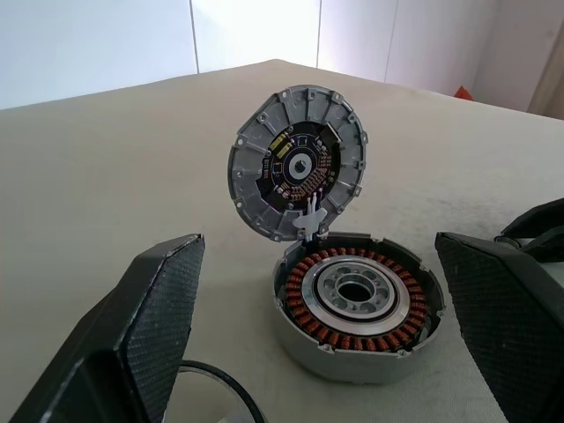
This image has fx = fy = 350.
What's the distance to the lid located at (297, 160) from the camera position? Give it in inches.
about 7.3 inches
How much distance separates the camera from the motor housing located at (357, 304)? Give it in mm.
about 176 millimetres
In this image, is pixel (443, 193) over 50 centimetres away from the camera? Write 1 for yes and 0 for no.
0
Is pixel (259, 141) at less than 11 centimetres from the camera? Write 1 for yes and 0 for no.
0
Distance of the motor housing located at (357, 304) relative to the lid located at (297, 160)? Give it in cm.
about 8.0 centimetres
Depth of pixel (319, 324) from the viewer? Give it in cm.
about 16.7 centimetres
